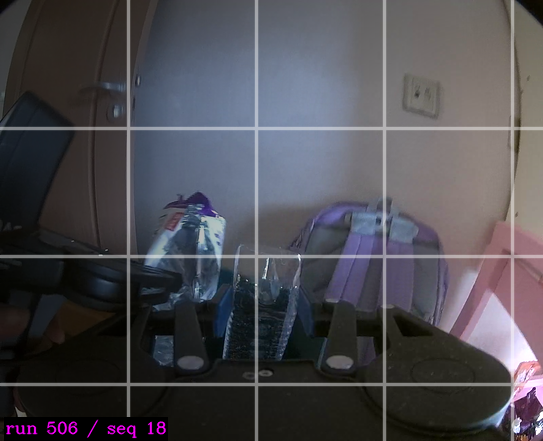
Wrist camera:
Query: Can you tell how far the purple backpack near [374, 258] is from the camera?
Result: 42.9 cm
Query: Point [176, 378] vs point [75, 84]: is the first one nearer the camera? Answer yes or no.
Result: Yes
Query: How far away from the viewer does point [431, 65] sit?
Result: 37.3 cm
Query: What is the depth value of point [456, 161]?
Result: 41.7 cm
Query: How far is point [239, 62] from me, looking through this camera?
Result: 50.6 cm
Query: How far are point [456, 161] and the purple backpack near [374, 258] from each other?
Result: 29.0 cm
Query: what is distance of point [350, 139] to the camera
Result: 48.6 cm
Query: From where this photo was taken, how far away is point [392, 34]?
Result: 38.1 cm
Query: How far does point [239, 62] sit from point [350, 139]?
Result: 31.6 cm
